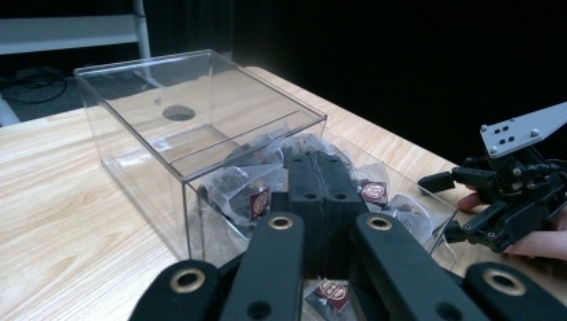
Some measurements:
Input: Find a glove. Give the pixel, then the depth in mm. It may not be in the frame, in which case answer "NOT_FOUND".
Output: NOT_FOUND
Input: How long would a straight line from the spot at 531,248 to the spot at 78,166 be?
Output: around 481 mm
